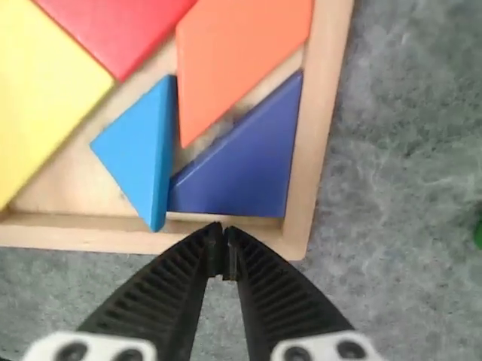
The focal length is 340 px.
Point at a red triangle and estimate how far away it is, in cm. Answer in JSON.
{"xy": [114, 25], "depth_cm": 9.6}
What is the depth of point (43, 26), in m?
0.10
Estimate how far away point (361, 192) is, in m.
0.13
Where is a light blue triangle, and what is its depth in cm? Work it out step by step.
Pixel: (144, 150)
Edges: (90, 144), (174, 154)
Size in the image = sqrt((174 - 90)^2 + (154 - 144)^2) = 85 px
Actual size ≈ 2.7 cm
Distance from the camera = focal length * actual size / size in the image = 340 * 2.7 / 85 = 10.8 cm
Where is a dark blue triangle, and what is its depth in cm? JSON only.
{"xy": [245, 169], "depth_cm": 11.8}
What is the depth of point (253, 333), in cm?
8.4
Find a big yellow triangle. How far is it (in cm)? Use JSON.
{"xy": [38, 90], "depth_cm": 10.5}
